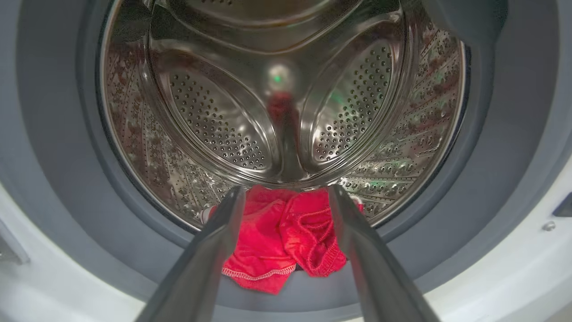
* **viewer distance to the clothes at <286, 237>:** 26 centimeters
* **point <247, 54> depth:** 40 centimeters
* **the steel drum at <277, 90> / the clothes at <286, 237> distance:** 31 centimeters
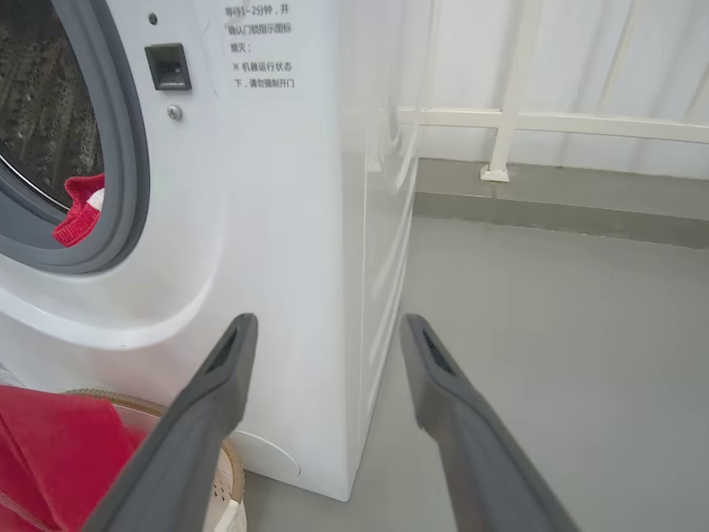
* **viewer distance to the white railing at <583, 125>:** 99 centimeters
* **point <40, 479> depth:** 25 centimeters
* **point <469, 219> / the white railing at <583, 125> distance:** 35 centimeters
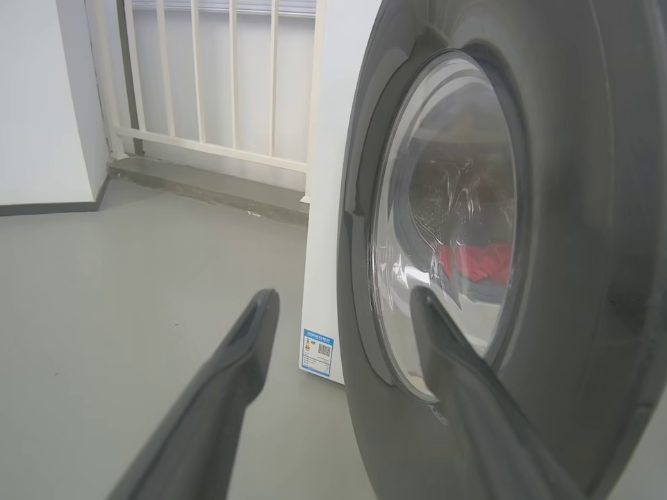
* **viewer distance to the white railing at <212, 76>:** 149 centimeters
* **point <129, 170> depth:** 175 centimeters
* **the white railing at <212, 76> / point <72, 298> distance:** 106 centimeters
